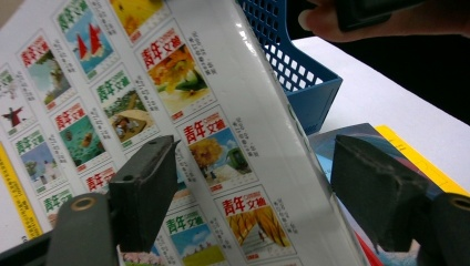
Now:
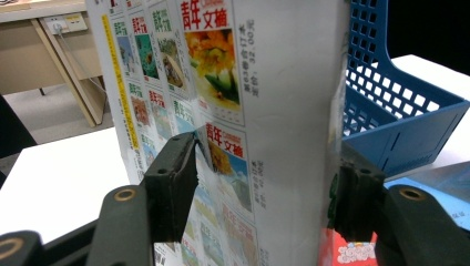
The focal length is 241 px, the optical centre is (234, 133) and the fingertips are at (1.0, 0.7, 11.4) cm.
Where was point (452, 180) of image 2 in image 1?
[326, 144]
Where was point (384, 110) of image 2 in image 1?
[285, 85]
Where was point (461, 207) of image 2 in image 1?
[328, 165]
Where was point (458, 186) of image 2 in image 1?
[329, 149]
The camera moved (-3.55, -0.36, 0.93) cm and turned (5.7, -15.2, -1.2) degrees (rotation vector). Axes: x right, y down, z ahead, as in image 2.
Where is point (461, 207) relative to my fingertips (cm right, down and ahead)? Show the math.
Match in image 1: (328, 165)
Lens distortion: small
Without the rotation = (328, 165) rotated by (-5.7, 15.2, 1.2) degrees = (414, 200)
Shift in x = 414 - 461 = -47 px
Pixels from centre = 414 - 234 = 180 px
Depth = (focal length * move right - pixels from centre * move ahead) / shift = (241 * (-3.55) - 180 * 0.93) / (-47) = (-855.55 - 167.4) / (-47) = -1022.95 / (-47) = 21.8 cm
Right of the camera: about 20.7 cm
Down from the camera: about 6.8 cm
From the fingertips = (right, down, depth) - fingertips = (20.7, 6.8, 21.8) - (1.0, 0.7, 11.4) = (19.7, 6.1, 10.4) cm
Is that point where the fingertips would close? no
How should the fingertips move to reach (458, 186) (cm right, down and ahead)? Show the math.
Match in image 1: (329, 149)
Lens distortion: small
Without the rotation = (329, 149) rotated by (-5.7, 15.2, 1.2) degrees = (415, 181)
Shift in x = 415 - 458 = -43 px
Pixels from centre = 415 - 234 = 181 px
Depth = (focal length * move right - pixels from centre * move ahead) / shift = (241 * (-3.55) - 181 * 0.93) / (-43) = (-855.55 - 168.33) / (-43) = -1023.88 / (-43) = 23.8 cm
Right of the camera: about 22.3 cm
Down from the camera: about 5.3 cm
From the fingertips = (right, down, depth) - fingertips = (22.3, 5.3, 23.8) - (1.0, 0.7, 11.4) = (21.3, 4.6, 12.4) cm
Is that point where the fingertips would close? no
